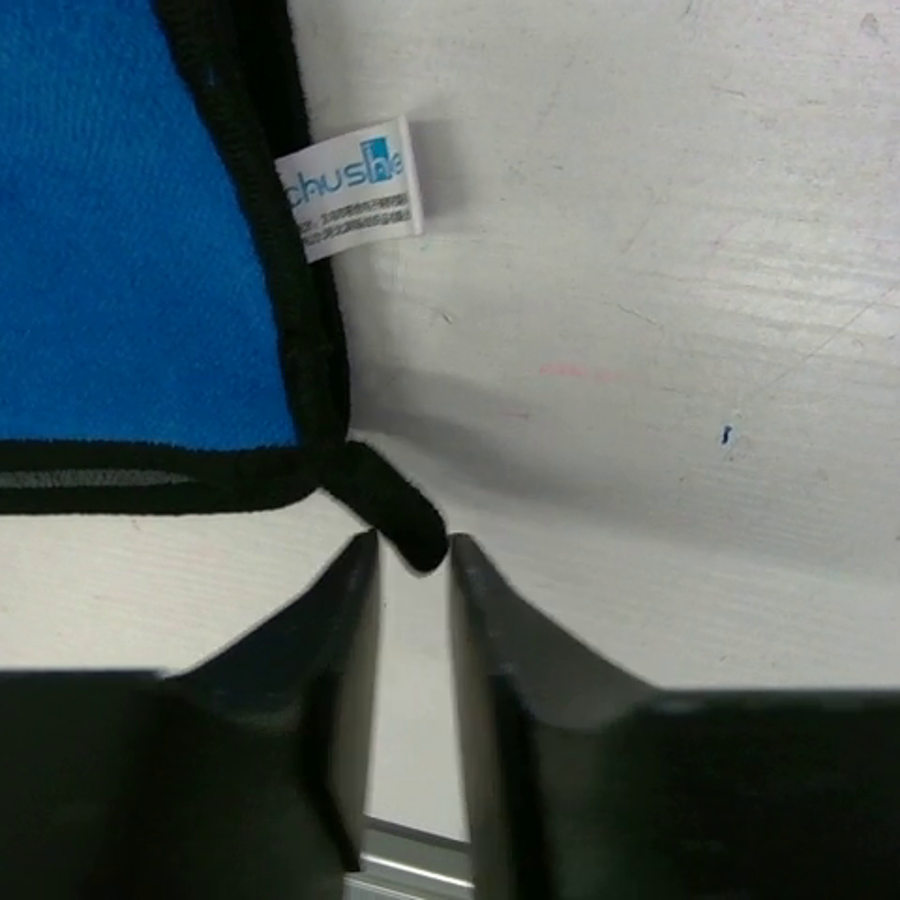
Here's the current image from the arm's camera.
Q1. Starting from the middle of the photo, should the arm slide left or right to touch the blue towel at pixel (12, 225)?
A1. left

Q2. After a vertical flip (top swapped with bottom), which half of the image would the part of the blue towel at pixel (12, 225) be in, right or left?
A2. left

